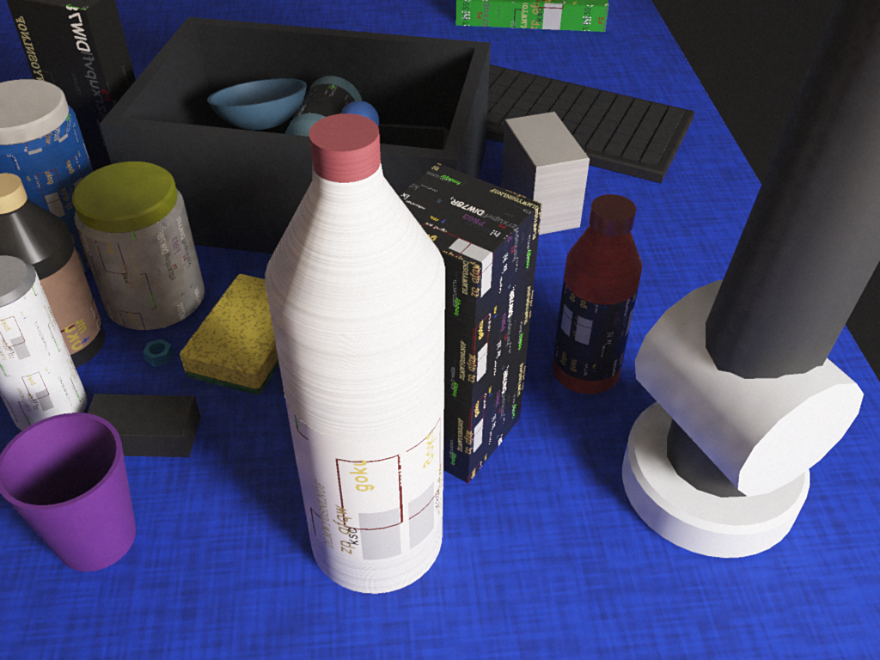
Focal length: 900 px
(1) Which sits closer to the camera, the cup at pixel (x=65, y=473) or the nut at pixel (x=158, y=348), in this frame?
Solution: cup
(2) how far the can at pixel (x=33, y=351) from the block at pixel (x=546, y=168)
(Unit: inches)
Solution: 17.1
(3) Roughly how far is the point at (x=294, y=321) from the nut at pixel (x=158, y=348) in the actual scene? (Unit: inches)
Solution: 13.6
